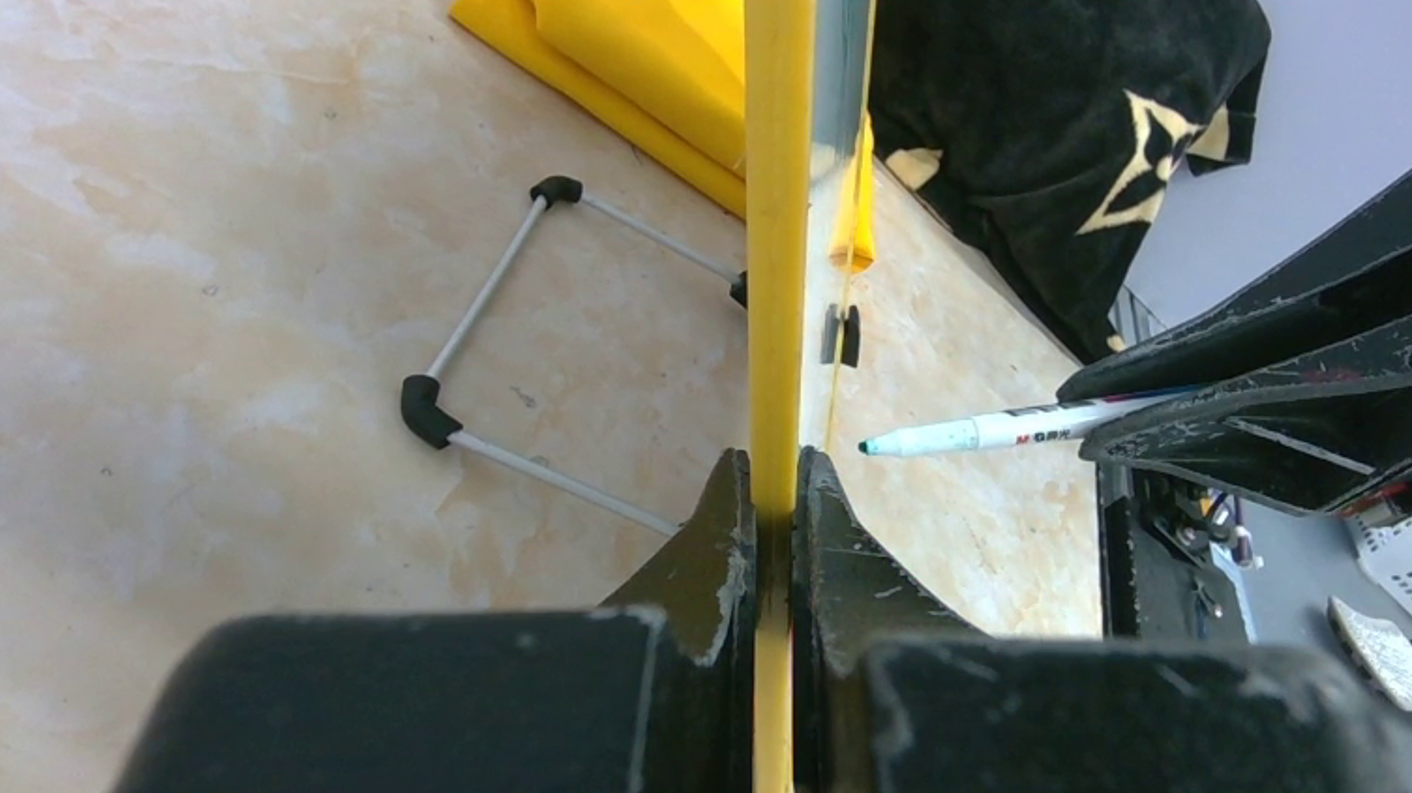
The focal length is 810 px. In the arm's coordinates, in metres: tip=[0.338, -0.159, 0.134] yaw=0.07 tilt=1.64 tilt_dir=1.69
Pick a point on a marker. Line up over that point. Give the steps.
Marker: pixel (1064, 420)
Spot straight below the gripper: (521, 709)
Gap right in the image ≈ 0.087 m
Gap up in the image ≈ 0.050 m
Image right, in the arm's axes = (cos(yaw), sin(yaw)) = (cos(0.07), sin(0.07)) = (0.998, 0.070)
Image up, in the arm's axes = (-sin(yaw), cos(yaw)) = (-0.070, 0.998)
Move = gap right × image right + gap up × image up = 0.087 × (0.998, 0.070) + 0.050 × (-0.070, 0.998) = (0.083, 0.056) m
Target = tip + move = (0.338, -0.159) + (0.083, 0.056) = (0.421, -0.103) m
Distance to move = √(0.083² + 0.056²) = 0.100 m
Lined up to begin with (within 0.02 m)? 0.100 ≥ 0.02, so no
